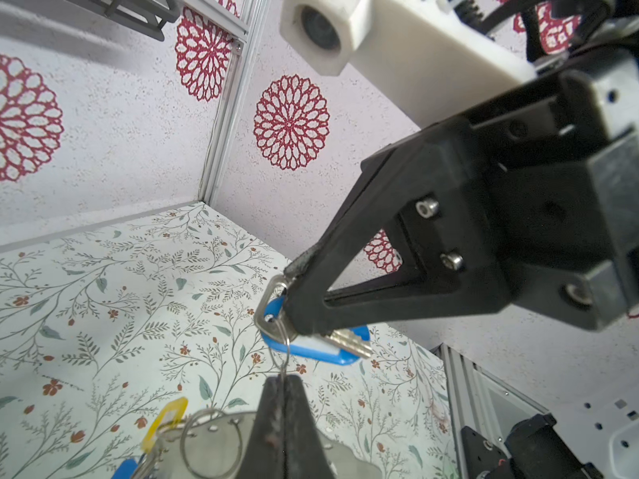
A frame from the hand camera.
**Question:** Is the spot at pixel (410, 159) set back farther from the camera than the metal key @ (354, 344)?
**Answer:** no

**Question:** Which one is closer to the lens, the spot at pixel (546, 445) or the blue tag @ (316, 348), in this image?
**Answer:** the blue tag @ (316, 348)

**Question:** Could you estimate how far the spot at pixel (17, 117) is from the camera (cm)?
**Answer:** 32.3 centimeters

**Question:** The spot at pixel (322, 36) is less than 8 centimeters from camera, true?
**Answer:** no

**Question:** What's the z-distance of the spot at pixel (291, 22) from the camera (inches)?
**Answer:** 4.1 inches

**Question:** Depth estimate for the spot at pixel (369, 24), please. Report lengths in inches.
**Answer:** 3.9 inches

